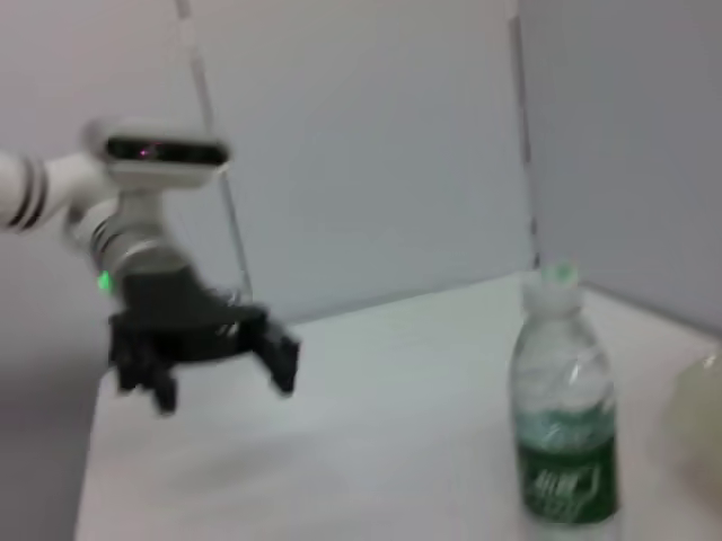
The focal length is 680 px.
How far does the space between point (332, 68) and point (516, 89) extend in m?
0.253

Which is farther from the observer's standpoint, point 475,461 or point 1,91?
point 1,91

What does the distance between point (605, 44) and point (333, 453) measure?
517 millimetres

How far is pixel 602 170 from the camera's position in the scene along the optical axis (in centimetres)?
79.7

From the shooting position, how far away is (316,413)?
2.115 feet

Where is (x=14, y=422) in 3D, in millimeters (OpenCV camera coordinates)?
(-421, 179, 821)

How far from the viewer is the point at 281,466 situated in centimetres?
56.3

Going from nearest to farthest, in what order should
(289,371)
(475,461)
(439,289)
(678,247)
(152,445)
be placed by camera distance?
(289,371), (475,461), (152,445), (678,247), (439,289)

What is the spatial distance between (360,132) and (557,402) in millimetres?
563

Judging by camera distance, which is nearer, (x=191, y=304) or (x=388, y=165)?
(x=191, y=304)

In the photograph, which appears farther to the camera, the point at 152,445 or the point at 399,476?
the point at 152,445

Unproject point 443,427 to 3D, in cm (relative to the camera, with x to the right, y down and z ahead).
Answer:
(6.5, 13.4, 58.7)

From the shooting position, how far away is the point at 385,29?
0.851 m

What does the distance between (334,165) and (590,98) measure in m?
0.315

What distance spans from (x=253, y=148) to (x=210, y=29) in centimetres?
14.1

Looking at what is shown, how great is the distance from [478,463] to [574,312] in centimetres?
19.5

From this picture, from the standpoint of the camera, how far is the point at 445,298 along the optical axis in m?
0.911

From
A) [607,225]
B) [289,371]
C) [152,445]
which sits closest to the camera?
[289,371]

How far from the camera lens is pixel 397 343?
786 mm

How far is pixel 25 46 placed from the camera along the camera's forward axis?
0.746 metres

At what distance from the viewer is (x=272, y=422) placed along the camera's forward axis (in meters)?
0.639

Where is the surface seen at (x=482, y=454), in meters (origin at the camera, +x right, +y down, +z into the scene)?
(0.089, 0.143, 0.537)

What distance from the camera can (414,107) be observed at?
88.5cm
